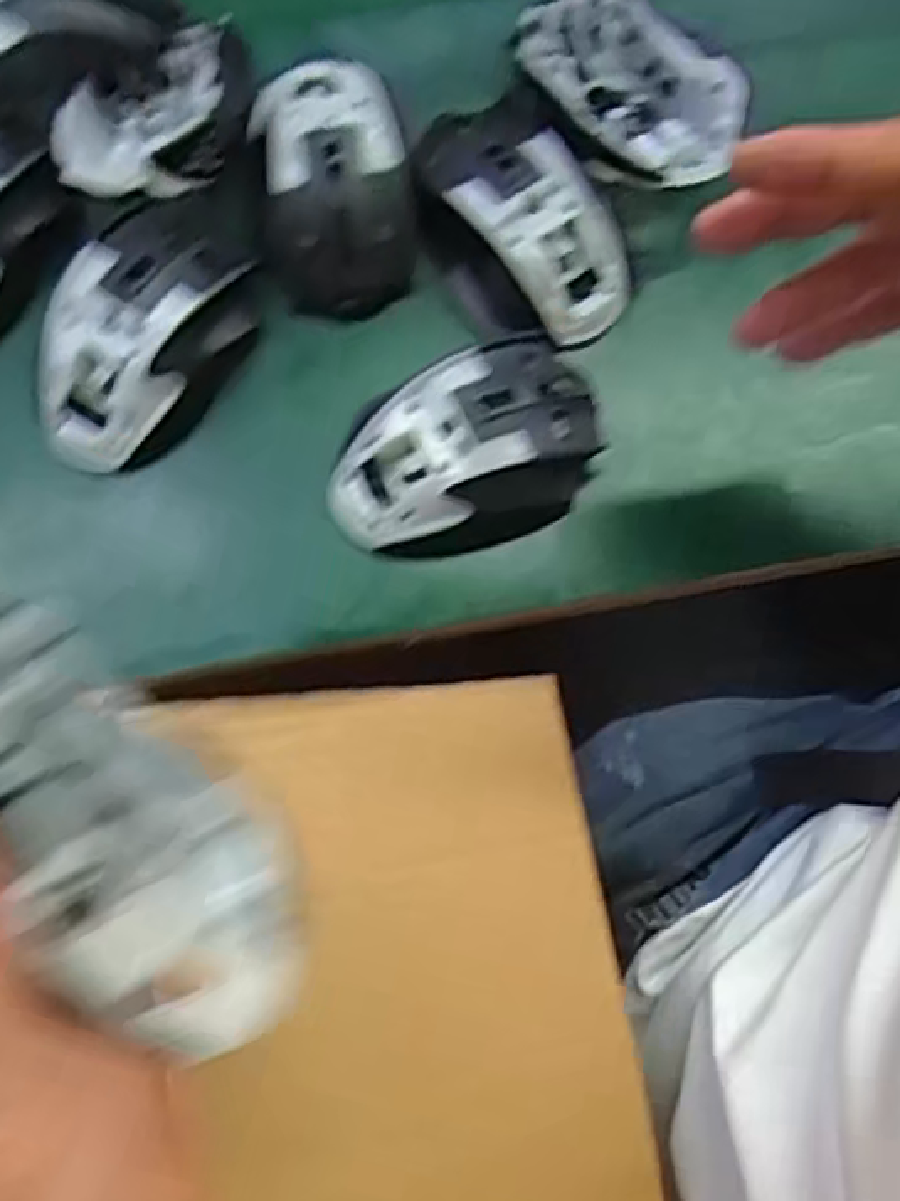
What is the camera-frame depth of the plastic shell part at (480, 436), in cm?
40.3
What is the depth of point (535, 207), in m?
0.40
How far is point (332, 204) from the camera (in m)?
0.40
